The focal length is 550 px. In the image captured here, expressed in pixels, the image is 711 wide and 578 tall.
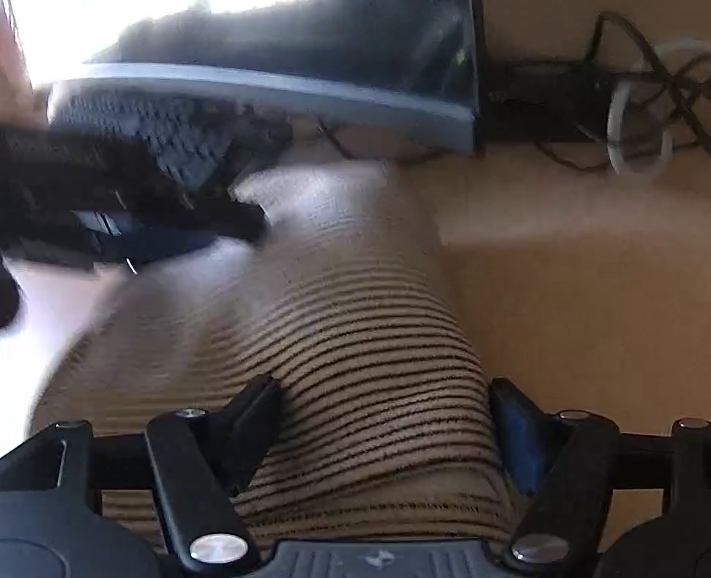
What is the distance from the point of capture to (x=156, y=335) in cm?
16.0

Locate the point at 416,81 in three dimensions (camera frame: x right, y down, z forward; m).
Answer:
(0.024, -0.083, 0.208)

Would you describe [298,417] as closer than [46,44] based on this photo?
Yes

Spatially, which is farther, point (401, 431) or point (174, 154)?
point (174, 154)

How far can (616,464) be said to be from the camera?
0.08 meters

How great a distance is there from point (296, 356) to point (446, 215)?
206mm

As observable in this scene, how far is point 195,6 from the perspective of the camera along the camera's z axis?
0.29 metres

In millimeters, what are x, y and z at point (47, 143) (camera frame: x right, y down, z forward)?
(-103, -47, 158)

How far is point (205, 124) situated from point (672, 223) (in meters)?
0.32

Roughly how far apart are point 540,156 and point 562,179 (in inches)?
1.26

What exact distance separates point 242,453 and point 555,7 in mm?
372

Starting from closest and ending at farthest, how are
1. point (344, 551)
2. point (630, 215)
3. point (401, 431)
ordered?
point (344, 551) → point (401, 431) → point (630, 215)

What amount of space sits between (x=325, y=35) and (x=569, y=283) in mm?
165

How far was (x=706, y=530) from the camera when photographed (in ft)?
0.17

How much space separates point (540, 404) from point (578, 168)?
7.05 inches

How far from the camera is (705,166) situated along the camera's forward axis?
288 millimetres

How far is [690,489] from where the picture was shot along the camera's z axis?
6.4 cm

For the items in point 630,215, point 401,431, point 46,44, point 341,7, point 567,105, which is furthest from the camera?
point 46,44

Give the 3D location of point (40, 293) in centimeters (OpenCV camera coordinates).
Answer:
(-24.1, 0.6, 37.0)

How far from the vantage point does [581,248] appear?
0.27 meters

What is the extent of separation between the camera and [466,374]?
12.7 cm

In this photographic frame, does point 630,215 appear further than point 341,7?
Yes

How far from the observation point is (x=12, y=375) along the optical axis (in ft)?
0.99
